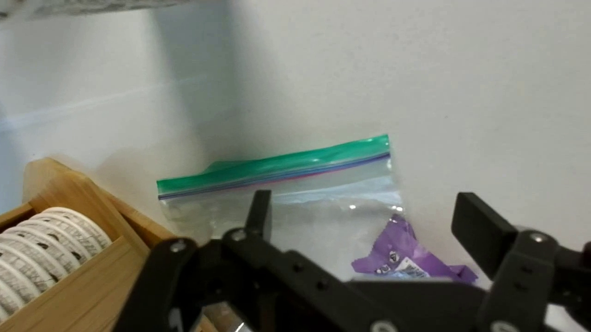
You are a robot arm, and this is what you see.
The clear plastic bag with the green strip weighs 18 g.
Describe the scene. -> A clear plastic bag with a green strip along its top lies on a pale surface, with something purple at its lower right. At the left is a wooden box holding a row of white, round-edged items with dark markings. Black gripper fingers reach in from the bottom of the view.
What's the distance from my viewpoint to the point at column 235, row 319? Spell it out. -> Two hundred eighty-nine millimetres.
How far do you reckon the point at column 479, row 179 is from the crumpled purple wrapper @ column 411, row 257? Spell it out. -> Sixty-one millimetres.
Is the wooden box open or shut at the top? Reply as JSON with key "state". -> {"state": "open"}
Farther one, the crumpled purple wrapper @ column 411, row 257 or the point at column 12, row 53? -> The point at column 12, row 53.
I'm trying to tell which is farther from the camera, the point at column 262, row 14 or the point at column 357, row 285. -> The point at column 262, row 14.
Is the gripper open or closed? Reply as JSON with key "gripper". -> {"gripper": "open"}
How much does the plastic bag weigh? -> The plastic bag weighs 18 g.
